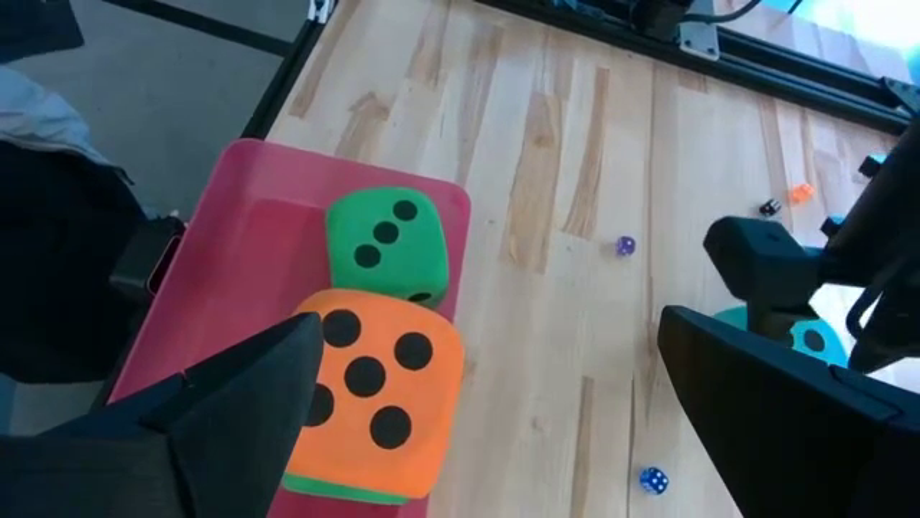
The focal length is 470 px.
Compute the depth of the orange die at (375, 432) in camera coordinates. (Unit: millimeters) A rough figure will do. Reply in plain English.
Seen from the camera, the orange die at (375, 432) lies at a depth of 188 millimetres.
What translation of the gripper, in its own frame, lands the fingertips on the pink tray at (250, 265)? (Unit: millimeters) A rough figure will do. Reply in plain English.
In the end effector's own frame, reaching the pink tray at (250, 265) takes a move of 174 millimetres to the left, 80 millimetres down and 248 millimetres forward.
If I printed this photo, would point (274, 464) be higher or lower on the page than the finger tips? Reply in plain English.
In the photo, point (274, 464) appears lower than the finger tips.
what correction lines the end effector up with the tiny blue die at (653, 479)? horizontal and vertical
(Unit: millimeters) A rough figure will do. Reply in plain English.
Depth aside, aligning with the tiny blue die at (653, 479) needs a move of 136 millimetres to the right and 224 millimetres down.
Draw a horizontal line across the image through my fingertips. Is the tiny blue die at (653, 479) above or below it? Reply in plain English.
In the image, the tiny blue die at (653, 479) is below the fingertips.
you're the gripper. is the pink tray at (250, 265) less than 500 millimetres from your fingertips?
yes
